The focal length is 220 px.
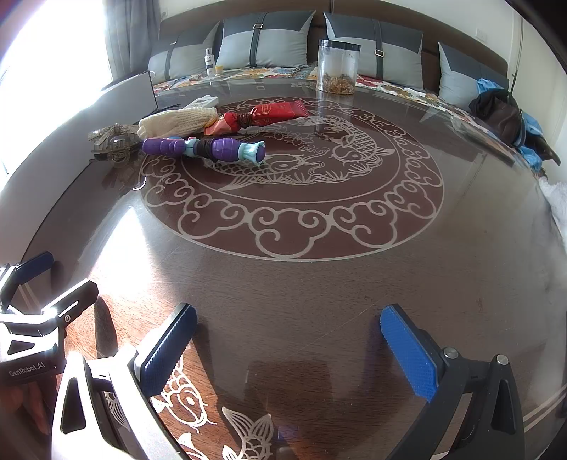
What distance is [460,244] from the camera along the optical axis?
5.50 inches

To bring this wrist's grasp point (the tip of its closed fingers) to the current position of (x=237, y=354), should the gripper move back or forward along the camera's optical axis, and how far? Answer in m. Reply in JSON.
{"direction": "back", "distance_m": 0.029}

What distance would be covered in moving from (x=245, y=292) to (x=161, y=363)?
2.48 inches

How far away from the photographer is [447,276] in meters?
0.123

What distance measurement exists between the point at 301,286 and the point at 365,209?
0.264 feet

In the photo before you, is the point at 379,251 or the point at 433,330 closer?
the point at 433,330

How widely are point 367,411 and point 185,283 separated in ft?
0.415

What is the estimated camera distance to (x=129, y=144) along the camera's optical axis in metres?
0.206

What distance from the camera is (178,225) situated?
0.151 meters

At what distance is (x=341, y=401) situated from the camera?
8.5 centimetres

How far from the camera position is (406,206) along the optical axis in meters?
0.162

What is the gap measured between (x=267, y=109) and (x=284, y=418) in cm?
27.0

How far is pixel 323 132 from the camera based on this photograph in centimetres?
23.4

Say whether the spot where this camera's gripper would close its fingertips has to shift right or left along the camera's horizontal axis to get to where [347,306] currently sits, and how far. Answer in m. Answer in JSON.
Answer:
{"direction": "right", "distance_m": 0.032}

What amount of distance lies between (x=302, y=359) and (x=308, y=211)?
0.331ft

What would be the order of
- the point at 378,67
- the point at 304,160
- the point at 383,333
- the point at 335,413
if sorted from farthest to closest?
the point at 378,67
the point at 304,160
the point at 383,333
the point at 335,413

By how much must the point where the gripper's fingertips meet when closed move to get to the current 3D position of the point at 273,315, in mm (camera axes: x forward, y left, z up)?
(-16, 8, -2)

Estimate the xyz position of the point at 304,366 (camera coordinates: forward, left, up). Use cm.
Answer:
(9.7, -0.9, -6.2)

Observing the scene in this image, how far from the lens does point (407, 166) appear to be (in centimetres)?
19.9

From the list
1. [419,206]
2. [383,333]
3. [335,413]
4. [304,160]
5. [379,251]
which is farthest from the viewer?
[304,160]

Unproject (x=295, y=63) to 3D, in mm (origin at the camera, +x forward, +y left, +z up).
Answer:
(866, -44, 953)

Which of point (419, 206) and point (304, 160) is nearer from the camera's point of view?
point (419, 206)

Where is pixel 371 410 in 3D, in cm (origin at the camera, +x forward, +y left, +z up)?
(8.0, -4.3, -8.5)

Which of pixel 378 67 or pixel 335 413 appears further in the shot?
pixel 378 67

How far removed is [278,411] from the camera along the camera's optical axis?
0.271 ft

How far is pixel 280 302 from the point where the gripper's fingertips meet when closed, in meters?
0.013

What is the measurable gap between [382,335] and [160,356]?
109 millimetres
